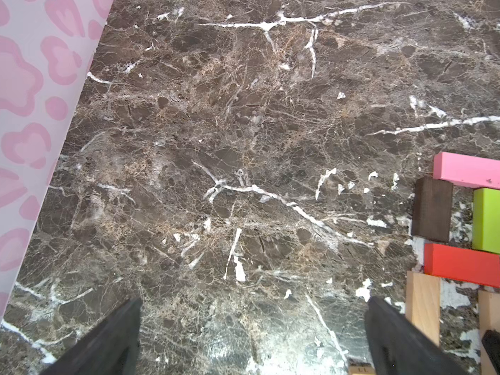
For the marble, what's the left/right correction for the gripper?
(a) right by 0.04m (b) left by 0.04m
a
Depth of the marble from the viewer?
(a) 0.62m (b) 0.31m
b
